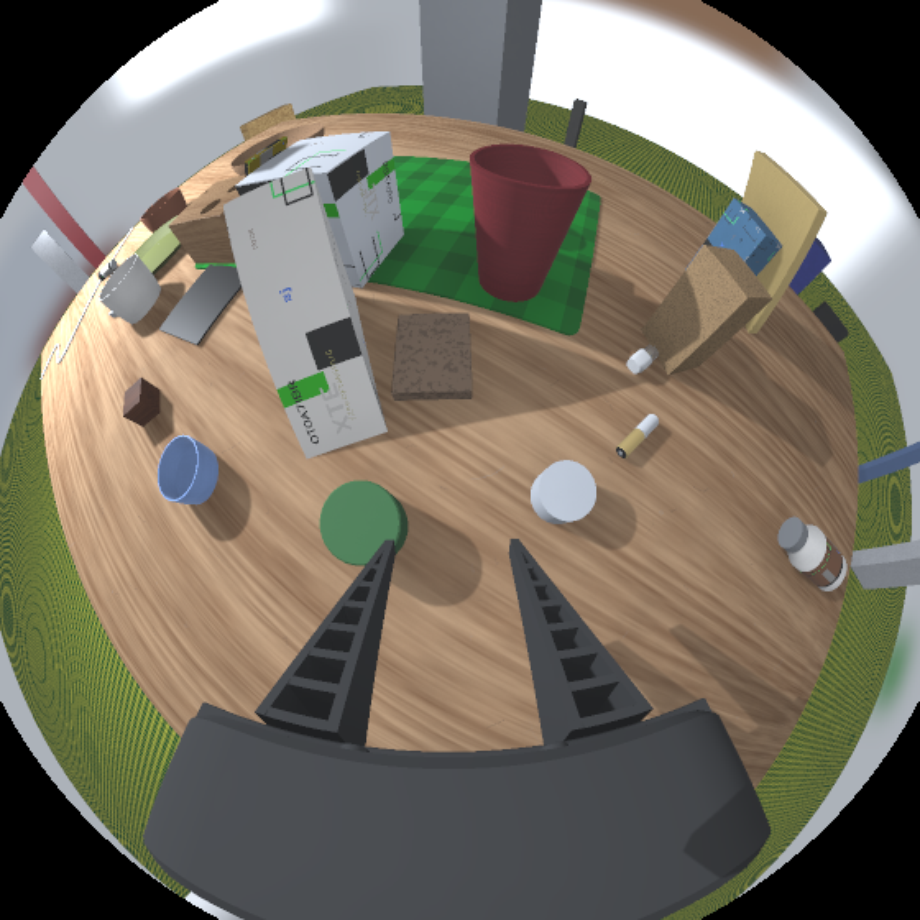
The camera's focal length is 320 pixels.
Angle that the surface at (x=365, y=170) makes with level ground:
90°
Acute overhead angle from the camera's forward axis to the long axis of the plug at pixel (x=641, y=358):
52°
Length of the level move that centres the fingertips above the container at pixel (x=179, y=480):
21.2 centimetres
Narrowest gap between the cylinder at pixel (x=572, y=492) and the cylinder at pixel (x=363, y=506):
7.9 centimetres
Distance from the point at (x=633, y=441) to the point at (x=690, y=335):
9.8 centimetres
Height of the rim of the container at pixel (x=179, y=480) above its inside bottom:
2.0 centimetres
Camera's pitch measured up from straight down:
15°
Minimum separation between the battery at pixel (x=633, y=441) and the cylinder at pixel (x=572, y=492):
3.7 centimetres
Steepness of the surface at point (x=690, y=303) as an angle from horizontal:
90°
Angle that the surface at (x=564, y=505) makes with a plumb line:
90°
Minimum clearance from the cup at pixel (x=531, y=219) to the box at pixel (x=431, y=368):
3.4 centimetres
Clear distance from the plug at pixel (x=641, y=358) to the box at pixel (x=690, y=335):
0.6 centimetres
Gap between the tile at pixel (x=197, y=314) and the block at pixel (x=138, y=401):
5.8 centimetres
